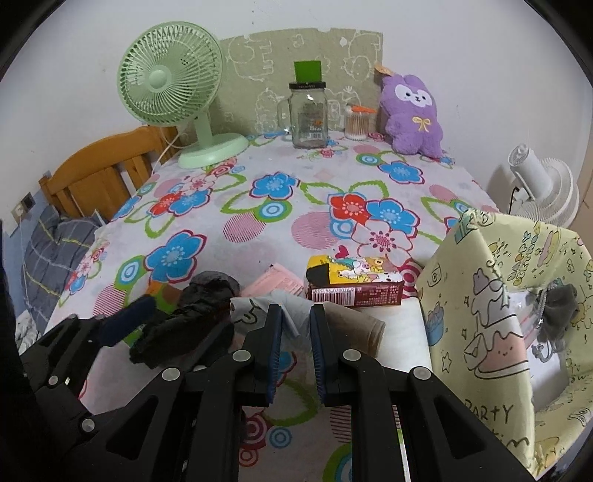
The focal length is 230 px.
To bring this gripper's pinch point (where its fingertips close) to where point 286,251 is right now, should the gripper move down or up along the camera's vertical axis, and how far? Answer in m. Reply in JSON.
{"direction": "up", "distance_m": 0.039}

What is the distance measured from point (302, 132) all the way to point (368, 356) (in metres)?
0.426

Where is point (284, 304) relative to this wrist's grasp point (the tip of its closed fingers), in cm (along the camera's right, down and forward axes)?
(-0.7, -0.8, 0.0)

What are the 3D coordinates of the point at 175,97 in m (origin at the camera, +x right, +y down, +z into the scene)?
(-0.203, -0.266, 0.280)

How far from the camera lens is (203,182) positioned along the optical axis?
0.370 meters

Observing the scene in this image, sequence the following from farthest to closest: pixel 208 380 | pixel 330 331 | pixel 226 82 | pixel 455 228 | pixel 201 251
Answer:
pixel 226 82 > pixel 201 251 > pixel 455 228 > pixel 330 331 > pixel 208 380

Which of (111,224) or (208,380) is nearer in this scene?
(208,380)

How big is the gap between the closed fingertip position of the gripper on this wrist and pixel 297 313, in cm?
0.6

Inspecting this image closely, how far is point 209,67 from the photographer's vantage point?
0.853 ft

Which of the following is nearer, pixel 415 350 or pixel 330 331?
pixel 330 331

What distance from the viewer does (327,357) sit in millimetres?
77

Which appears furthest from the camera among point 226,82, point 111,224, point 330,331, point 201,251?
point 226,82

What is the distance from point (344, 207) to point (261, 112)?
0.400m

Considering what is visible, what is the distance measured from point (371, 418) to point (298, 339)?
3.16 inches

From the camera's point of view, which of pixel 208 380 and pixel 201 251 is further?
pixel 201 251

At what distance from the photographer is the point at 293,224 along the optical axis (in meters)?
0.266

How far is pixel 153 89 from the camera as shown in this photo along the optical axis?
0.254 meters

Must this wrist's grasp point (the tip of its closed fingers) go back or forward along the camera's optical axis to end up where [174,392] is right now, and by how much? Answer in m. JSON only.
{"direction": "back", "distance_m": 0.074}

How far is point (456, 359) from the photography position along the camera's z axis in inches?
3.78

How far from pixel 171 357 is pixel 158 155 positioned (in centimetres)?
62.2

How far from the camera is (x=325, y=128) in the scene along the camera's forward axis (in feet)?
1.304

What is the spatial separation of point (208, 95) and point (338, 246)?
34.3 cm

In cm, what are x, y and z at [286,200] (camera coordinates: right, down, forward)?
(-1.1, -7.3, 30.1)

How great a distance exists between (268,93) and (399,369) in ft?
1.943

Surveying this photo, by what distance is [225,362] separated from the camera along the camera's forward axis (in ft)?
0.238

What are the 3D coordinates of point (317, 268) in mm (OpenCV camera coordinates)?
(17, 11, 175)

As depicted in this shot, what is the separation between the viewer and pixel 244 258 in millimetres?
234
